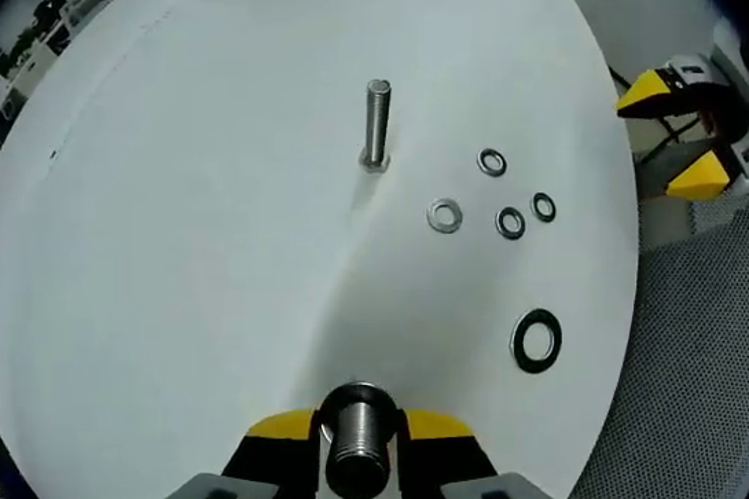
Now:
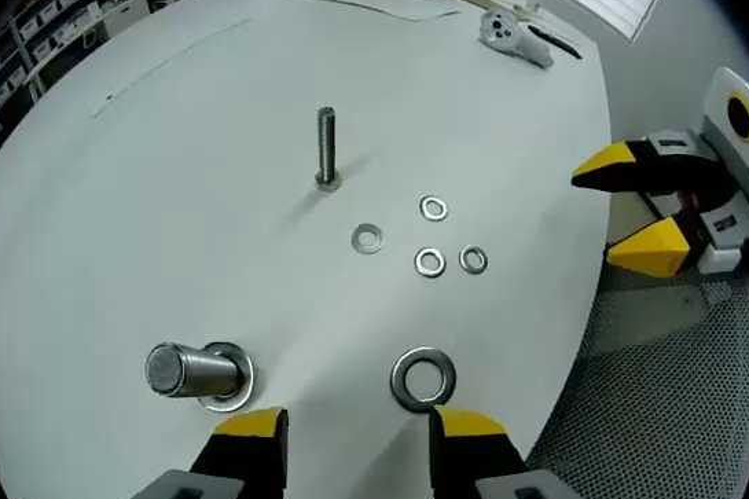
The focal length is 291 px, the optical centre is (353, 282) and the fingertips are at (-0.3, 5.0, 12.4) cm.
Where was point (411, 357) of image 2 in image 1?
[524, 322]
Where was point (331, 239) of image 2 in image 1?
[411, 226]
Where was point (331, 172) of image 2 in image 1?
[380, 152]
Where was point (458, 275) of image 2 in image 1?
[537, 227]
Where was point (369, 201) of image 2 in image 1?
[429, 173]
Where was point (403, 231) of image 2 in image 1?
[475, 196]
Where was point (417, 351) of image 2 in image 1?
[527, 314]
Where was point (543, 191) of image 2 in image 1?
[568, 114]
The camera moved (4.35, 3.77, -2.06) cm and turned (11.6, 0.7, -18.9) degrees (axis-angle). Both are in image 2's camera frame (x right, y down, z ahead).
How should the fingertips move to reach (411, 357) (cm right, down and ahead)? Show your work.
Same point in image 1: (524, 322)
Lens distortion: too large to triangulate
Estimated depth ≈ 15.0 cm
Right of the camera ≈ 3.1 cm
Down from the camera ≈ 4.0 cm
From the fingertips = (right, down, depth) - fingertips = (3.1, 4.0, 15.0) - (-0.3, 5.0, 12.4) = (3.4, -1.0, 2.6) cm
Between the fingers? no
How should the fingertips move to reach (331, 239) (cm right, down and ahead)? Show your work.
Same point in image 1: (411, 226)
Lens distortion: small
Corrected for the turn = (411, 226) rotated by (-11.6, -0.7, 18.9) degrees = (412, 305)
Shift in x = 412 - 331 = 81 px
Pixels from centre = 412 - 353 = 59 px
Depth = (focal length · move right - pixels from centre · move ahead) / shift = (291 · 4.35 - 59 · (-2.06)) / 81 = (1265.85 - (-121.54)) / 81 = 1387.39 / 81 = 17.1 cm
Right of the camera = (x - centre x) · depth / focal length = (331 - 353) · 17.1 / 291 = -1.3 cm
Down from the camera = (y - centre y) · depth / focal length = (239 - 282) · 17.1 / 291 = -2.5 cm
From the fingertips = (right, down, depth) - fingertips = (-1.3, -2.5, 17.1) - (-0.3, 5.0, 12.4) = (-1.0, -7.5, 4.7) cm
Between the fingers? no
